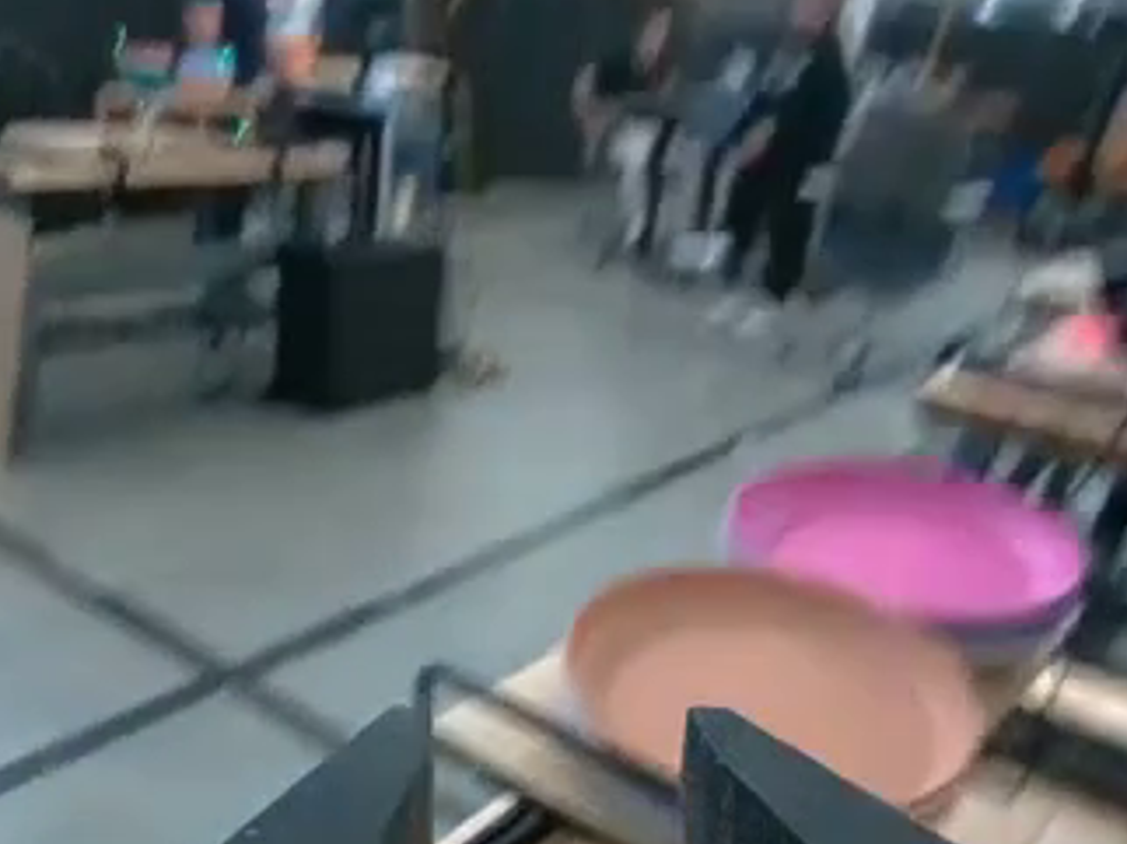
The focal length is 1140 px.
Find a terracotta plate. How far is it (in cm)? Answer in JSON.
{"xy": [754, 642], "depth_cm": 56.7}
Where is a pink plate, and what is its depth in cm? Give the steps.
Location: (925, 537)
Endpoints: (754, 482), (1076, 592)
Span in the image = √((1076 − 754)² + (592 − 482)²) = 340 px
Real span ≈ 19.5 cm
Distance = focal length × real span ÷ span in the image = 1140 × 19.5 ÷ 340 = 65.4 cm
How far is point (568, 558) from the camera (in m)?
3.219
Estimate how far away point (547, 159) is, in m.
5.700
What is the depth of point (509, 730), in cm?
52.2
